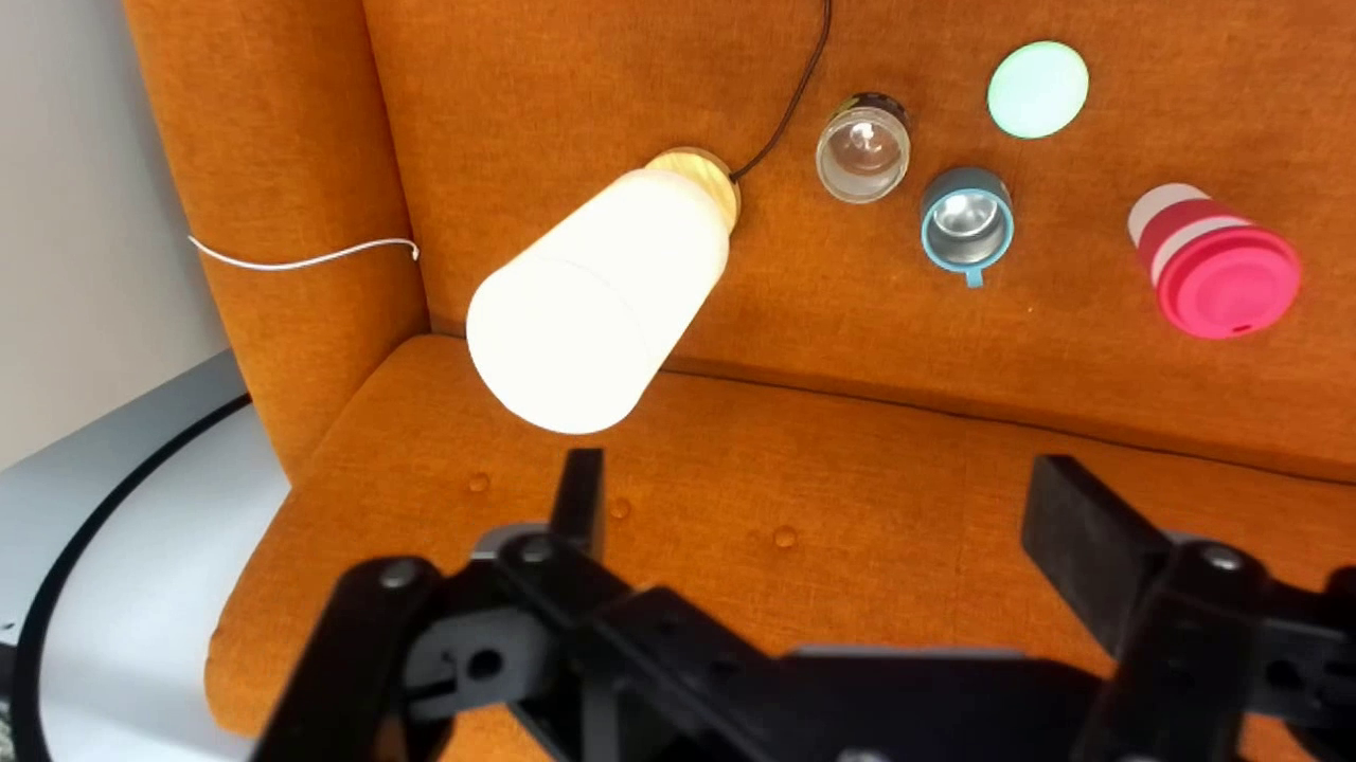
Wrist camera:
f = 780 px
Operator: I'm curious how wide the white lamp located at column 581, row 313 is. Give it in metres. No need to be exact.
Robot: Just about 0.14 metres.
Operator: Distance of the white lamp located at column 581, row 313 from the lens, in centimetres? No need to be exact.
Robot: 56 centimetres from the camera.
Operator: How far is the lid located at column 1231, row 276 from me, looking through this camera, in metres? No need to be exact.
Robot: Roughly 0.58 metres.
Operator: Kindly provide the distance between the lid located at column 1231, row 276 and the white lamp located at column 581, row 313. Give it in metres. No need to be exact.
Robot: About 0.49 metres, straight-line.
